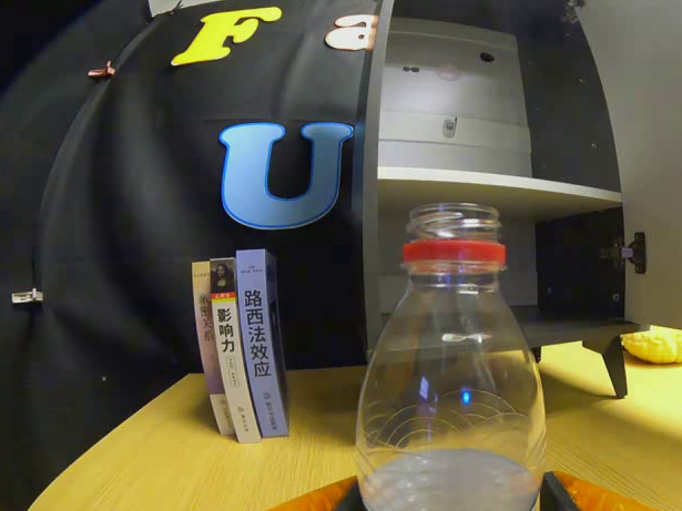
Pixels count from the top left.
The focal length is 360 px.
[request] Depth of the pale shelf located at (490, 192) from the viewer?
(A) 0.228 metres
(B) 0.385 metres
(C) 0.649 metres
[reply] (B) 0.385 metres
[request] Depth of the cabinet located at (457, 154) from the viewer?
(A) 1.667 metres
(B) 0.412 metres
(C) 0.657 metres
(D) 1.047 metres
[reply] (C) 0.657 metres
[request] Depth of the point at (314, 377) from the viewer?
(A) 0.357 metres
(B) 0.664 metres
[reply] (B) 0.664 metres
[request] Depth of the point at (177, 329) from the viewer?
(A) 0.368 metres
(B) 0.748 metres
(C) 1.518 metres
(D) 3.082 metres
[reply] (B) 0.748 metres
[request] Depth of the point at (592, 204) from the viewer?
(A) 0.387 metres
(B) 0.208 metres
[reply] (A) 0.387 metres
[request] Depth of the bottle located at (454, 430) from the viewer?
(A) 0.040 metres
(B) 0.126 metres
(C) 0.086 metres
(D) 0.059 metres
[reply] (C) 0.086 metres
